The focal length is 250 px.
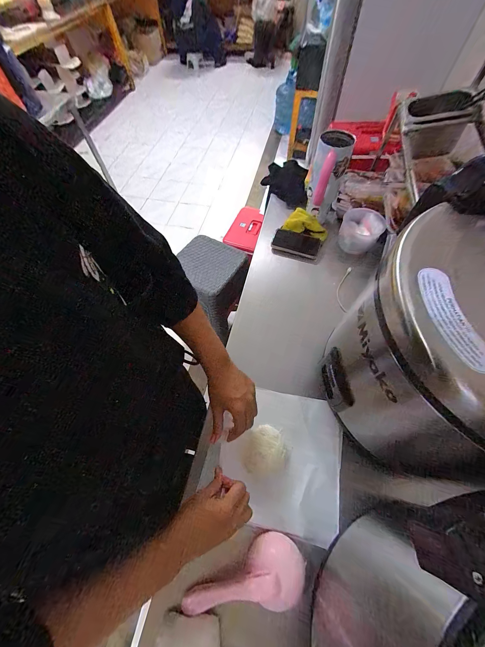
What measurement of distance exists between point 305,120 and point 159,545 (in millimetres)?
2963

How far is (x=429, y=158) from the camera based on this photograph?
72.1 cm

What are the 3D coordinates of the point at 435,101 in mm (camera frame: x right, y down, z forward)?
(491, -567, 634)

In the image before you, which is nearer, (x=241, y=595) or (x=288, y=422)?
(x=241, y=595)

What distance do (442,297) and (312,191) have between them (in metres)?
0.612

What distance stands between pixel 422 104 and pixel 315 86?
69.90 inches

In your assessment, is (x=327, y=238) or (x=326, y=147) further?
(x=327, y=238)

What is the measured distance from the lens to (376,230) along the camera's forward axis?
70.3 cm

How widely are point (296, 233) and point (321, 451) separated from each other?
0.639 metres

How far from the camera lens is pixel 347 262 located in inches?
32.10

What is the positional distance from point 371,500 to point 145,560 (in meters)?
0.363

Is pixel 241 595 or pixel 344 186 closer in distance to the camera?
pixel 241 595

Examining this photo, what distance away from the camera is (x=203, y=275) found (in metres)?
1.068

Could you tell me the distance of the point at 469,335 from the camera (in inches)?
9.74

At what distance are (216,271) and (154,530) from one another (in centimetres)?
89.6

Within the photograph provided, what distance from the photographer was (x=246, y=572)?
396mm

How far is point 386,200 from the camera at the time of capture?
72.9cm

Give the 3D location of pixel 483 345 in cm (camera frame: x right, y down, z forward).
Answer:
(23.4, 2.1, 24.1)

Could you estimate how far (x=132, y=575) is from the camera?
12.65 inches

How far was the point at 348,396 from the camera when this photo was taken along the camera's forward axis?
446 mm

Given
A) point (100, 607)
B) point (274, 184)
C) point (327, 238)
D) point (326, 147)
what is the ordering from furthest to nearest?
1. point (274, 184)
2. point (327, 238)
3. point (326, 147)
4. point (100, 607)

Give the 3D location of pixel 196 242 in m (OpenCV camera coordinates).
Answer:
(-0.210, -0.369, 1.137)

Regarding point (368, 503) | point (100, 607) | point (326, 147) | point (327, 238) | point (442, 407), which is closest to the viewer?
point (442, 407)
